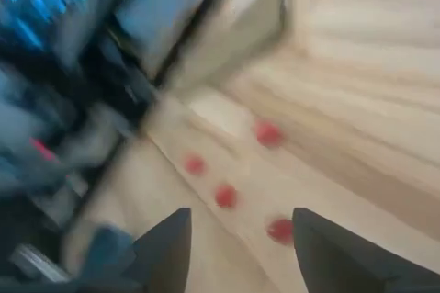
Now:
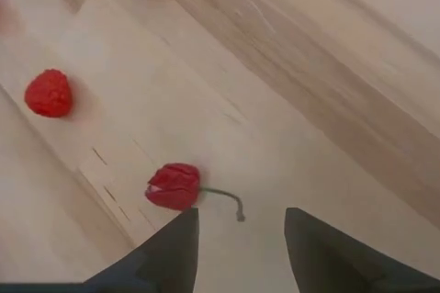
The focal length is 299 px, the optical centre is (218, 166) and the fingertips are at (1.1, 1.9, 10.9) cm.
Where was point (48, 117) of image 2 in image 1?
[222, 208]
